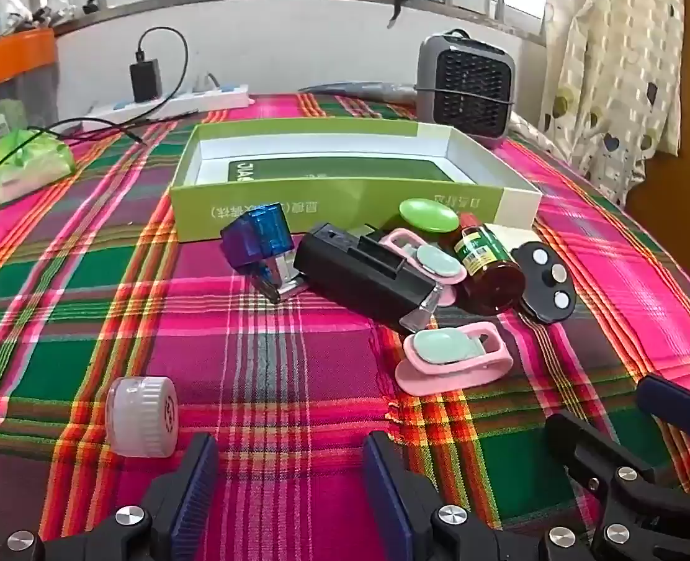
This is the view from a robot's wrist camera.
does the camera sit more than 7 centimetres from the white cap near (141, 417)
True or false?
True.
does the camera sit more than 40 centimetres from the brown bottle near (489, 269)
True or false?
False.
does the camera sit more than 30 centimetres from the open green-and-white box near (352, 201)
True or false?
False.
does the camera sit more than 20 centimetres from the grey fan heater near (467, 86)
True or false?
True.
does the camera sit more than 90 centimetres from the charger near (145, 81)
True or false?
False.
